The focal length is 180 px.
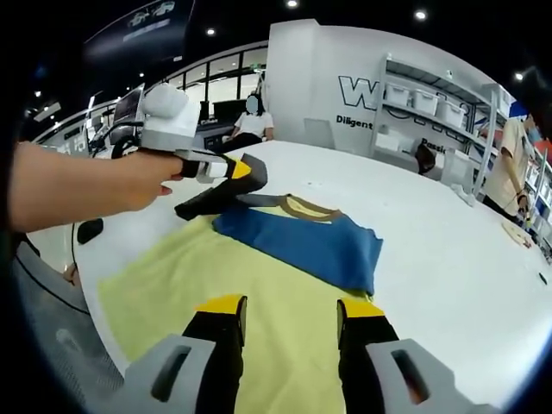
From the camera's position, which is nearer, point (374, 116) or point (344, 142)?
point (374, 116)

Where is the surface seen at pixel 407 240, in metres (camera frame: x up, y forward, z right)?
(-0.051, 0.324, 0.255)

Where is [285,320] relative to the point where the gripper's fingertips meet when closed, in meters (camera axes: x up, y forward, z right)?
(-0.065, 0.058, -0.013)

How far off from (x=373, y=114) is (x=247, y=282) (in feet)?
8.666

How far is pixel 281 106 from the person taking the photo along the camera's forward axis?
7.622 ft

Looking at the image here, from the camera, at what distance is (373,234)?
320 mm

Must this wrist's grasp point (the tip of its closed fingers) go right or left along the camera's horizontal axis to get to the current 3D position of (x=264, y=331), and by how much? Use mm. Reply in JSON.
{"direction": "left", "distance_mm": 37}

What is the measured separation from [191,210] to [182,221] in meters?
0.032

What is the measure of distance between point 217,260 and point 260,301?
0.319 ft

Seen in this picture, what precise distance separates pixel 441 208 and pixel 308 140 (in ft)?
5.314

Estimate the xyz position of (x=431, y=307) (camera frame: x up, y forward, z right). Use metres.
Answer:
(-0.138, 0.184, 0.219)

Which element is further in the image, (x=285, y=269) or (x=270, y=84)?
(x=270, y=84)

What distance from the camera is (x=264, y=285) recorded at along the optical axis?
22.8 centimetres

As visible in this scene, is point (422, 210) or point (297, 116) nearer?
point (422, 210)

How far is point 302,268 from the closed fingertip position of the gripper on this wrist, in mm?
128

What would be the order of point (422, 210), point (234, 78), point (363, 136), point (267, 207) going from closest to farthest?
point (267, 207) < point (422, 210) < point (363, 136) < point (234, 78)

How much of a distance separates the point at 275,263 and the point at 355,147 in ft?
8.348

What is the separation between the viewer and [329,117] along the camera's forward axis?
2296 mm

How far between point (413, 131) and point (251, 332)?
9.087ft

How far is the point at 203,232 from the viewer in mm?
304

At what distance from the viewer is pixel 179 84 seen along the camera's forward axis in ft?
10.910

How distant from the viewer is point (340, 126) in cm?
230.0

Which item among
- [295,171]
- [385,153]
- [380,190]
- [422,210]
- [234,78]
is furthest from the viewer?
[234,78]

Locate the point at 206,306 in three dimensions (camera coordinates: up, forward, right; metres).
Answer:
(-0.051, 0.086, -0.045)

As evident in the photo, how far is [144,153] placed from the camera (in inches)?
5.65

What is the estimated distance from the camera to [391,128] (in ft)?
5.723

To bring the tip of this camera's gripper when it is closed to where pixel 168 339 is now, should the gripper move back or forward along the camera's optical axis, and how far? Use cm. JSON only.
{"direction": "back", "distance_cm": 7.8}
